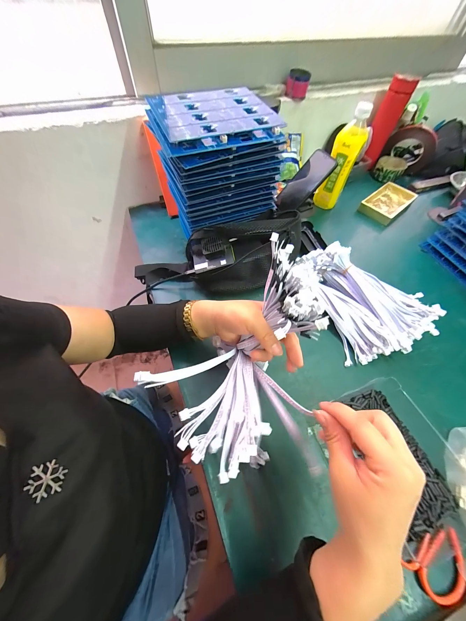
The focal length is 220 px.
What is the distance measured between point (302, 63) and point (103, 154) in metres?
0.568

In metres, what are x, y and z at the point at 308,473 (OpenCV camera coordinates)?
(0.106, 0.228, 0.312)

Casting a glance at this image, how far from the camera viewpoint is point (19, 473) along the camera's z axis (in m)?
0.174

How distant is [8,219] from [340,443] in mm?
776

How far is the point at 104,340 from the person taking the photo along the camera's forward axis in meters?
0.348

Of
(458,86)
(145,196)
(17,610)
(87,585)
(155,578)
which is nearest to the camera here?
(17,610)

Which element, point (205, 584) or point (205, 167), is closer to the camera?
point (205, 167)

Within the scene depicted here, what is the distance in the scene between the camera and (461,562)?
0.815 feet

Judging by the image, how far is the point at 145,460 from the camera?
0.391 meters

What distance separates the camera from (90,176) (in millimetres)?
535

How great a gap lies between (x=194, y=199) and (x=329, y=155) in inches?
14.84

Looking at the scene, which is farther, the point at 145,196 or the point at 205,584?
the point at 145,196

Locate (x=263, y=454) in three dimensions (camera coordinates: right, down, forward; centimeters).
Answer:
(4.2, 20.0, 31.0)

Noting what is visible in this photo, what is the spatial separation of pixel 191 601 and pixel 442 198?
47.77 inches

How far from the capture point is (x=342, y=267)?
1.428ft

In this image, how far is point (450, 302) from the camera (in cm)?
47.4

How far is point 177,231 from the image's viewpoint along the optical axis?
55.1 cm

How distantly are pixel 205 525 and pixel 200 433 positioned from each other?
26.7 cm

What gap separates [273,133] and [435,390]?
0.504 meters

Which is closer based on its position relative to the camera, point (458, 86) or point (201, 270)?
point (201, 270)

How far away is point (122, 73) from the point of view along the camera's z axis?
20.67 inches

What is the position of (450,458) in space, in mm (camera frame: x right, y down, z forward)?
(305, 208, 313)

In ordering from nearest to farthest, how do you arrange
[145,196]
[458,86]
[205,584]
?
[205,584]
[145,196]
[458,86]
